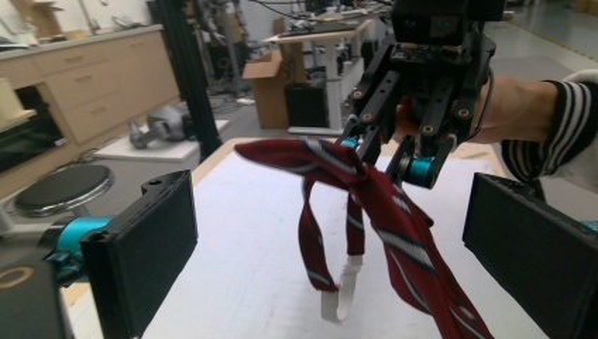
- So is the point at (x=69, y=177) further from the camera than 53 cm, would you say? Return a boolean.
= True
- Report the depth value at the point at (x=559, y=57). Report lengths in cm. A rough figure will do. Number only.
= 274
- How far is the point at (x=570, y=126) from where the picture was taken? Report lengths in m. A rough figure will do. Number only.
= 0.24
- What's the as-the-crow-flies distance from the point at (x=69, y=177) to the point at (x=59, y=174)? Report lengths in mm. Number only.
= 75
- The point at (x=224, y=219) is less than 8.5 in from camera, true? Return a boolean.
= False
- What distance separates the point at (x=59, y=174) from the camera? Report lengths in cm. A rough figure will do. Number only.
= 123
